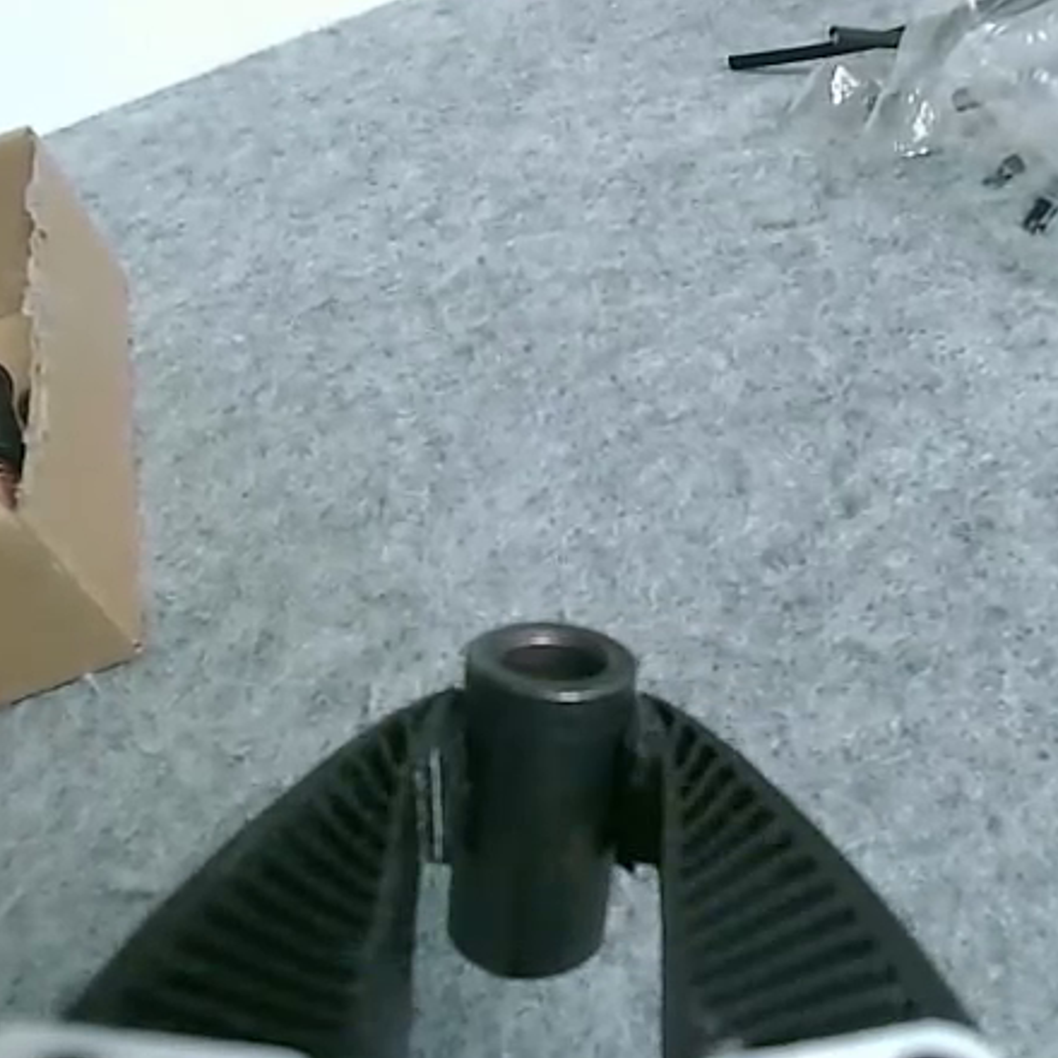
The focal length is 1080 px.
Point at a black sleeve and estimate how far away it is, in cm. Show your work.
Position in the image: (542, 809)
Endpoints: (505, 974), (555, 624)
Size in the image = √((555 − 505)² + (974 − 624)²) = 354 px
Physical size ≈ 4.1 cm
Depth = focal length × physical size ÷ size in the image = 1080 × 4.1 ÷ 354 = 12.5 cm
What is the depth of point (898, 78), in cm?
29.0
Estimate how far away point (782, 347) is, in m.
0.265
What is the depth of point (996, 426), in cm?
23.8
